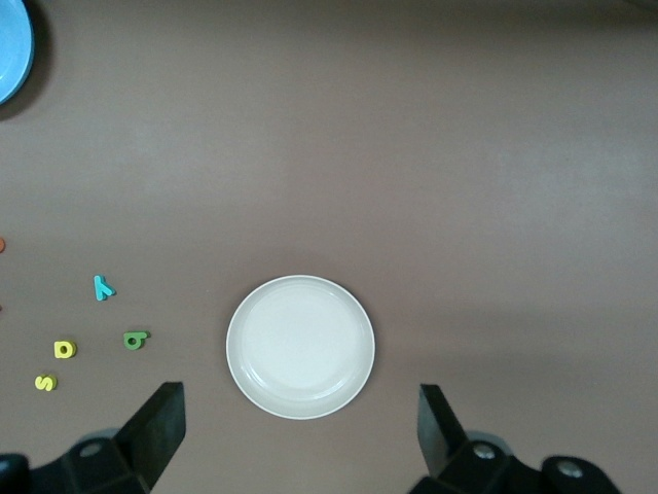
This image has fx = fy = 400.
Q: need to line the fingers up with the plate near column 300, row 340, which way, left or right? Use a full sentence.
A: Relative to my fingers, the plate near column 300, row 340 is on my left.
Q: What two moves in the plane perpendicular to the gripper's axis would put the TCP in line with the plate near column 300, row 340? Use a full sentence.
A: The alignment correction needed for the plate near column 300, row 340 in the gripper frame is 0.028 metres to the left and 0.111 metres down.
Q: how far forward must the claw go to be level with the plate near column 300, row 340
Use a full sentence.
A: Along where the gripper points, the separation between its tips and the plate near column 300, row 340 is 0.376 metres.
